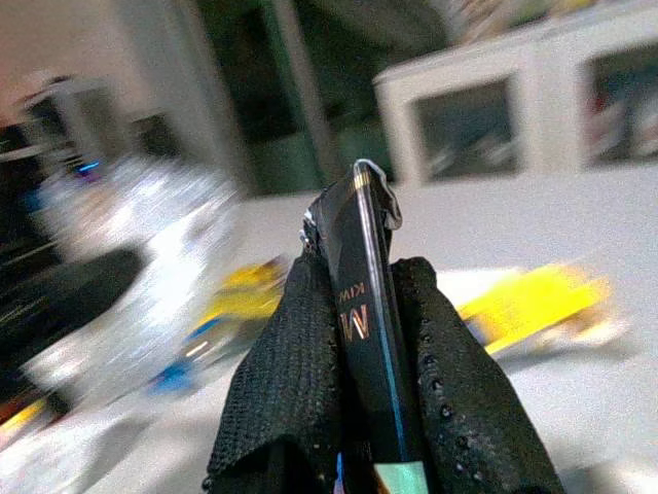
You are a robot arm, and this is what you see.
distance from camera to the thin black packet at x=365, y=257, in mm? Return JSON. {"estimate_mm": 68}
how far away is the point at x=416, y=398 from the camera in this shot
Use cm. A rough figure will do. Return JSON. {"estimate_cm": 6}
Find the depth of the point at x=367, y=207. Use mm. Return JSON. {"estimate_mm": 71}
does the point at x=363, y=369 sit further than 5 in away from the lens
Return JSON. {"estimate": false}
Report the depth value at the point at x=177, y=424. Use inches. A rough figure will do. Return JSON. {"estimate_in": 12}
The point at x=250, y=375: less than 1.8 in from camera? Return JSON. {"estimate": false}
